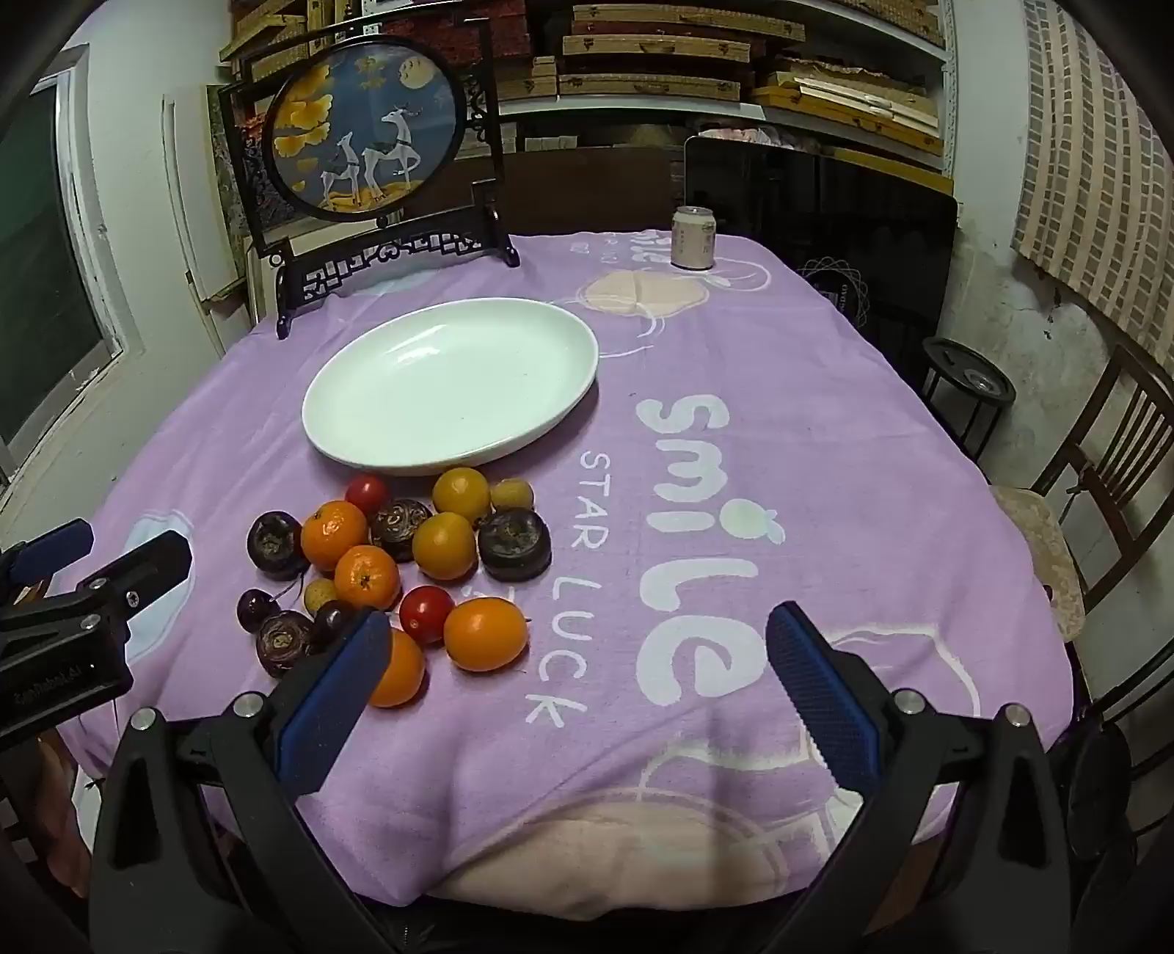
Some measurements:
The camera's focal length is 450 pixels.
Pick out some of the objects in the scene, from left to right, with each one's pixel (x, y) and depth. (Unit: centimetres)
1. dark brown water chestnut: [254, 606], 19.9 cm
2. dark brown water chestnut: [274, 545], 23.5 cm
3. dark brown water chestnut: [284, 639], 19.0 cm
4. yellow round fruit: [320, 591], 21.5 cm
5. dark brown water chestnut: [332, 618], 19.5 cm
6. red cherry tomato: [367, 492], 26.4 cm
7. dark brown water chestnut: [393, 528], 24.8 cm
8. yellow round fruit: [403, 679], 17.8 cm
9. red cherry tomato: [423, 612], 20.5 cm
10. white oval plate: [434, 389], 37.4 cm
11. yellow round fruit: [444, 547], 22.9 cm
12. yellow round fruit: [464, 492], 25.7 cm
13. yellow round fruit: [480, 634], 19.1 cm
14. yellow round fruit: [510, 493], 26.3 cm
15. dark brown water chestnut: [514, 545], 23.6 cm

